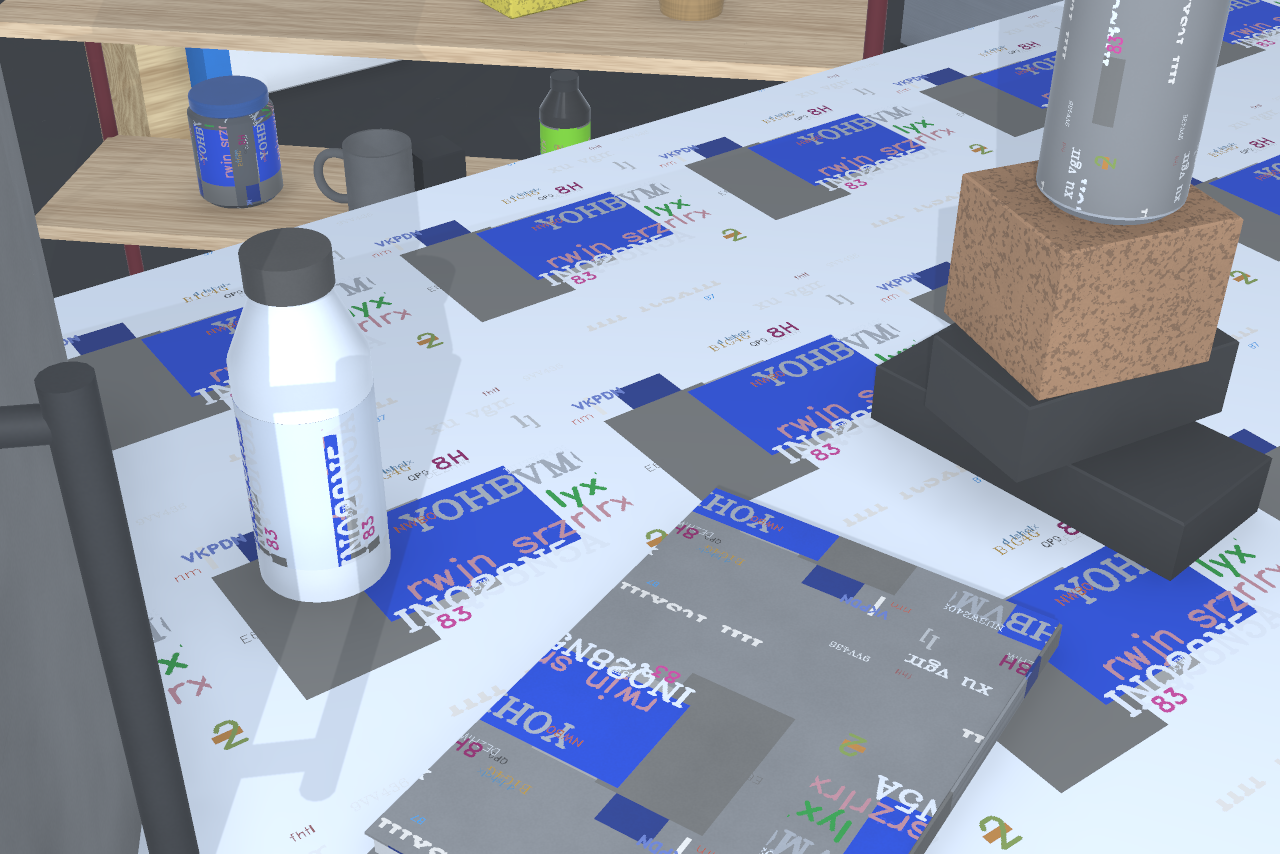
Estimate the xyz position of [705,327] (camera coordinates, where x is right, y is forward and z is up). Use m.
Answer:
(0.030, 0.744, 0.046)

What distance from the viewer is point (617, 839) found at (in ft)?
1.58

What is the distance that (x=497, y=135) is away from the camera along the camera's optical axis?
2443mm

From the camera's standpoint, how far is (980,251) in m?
0.60

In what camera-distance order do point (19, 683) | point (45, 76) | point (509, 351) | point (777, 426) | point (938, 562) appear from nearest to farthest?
point (19, 683)
point (938, 562)
point (777, 426)
point (509, 351)
point (45, 76)

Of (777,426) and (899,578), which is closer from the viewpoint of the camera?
(899,578)

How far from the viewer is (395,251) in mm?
800

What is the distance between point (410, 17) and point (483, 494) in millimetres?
1052

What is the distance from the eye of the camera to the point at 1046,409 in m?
0.59

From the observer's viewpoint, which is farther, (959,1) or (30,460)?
(959,1)

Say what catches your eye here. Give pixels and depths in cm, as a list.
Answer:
- box (1085, 284): 56.2 cm

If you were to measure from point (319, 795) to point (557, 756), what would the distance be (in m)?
0.08

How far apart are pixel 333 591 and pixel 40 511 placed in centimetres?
19.2

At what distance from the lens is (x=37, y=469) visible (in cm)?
40.0

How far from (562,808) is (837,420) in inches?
9.78

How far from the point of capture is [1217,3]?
0.52 meters

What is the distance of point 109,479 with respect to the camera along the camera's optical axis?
31.1 cm

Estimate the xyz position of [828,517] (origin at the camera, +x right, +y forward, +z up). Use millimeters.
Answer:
(73, 628, -35)
